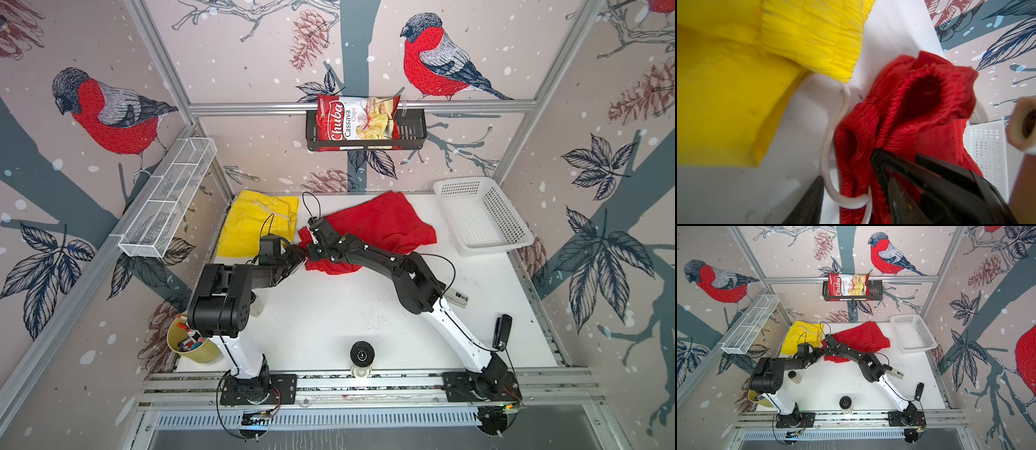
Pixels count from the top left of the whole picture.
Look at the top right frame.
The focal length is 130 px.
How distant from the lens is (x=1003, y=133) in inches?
17.49

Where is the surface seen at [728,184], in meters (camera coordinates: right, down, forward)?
(-0.065, 0.034, 0.064)

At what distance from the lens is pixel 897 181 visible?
0.086m

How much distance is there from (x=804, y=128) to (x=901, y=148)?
8.1 centimetres

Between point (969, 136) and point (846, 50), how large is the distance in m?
0.684

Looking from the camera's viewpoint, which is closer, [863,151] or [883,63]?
[863,151]

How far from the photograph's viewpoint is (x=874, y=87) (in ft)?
0.436

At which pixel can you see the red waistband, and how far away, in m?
(851, 175), 0.108 m

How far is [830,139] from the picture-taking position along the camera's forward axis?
4.09 inches

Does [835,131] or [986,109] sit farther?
[986,109]

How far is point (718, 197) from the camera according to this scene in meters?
0.062

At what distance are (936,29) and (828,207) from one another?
43.8 cm

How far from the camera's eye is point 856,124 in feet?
0.327

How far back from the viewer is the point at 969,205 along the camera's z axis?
7.9cm

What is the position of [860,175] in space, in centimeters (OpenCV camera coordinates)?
(0.3, 4.8, 10.6)

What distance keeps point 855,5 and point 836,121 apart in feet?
0.245

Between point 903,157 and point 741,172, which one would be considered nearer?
point 741,172

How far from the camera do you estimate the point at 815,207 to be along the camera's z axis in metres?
0.076
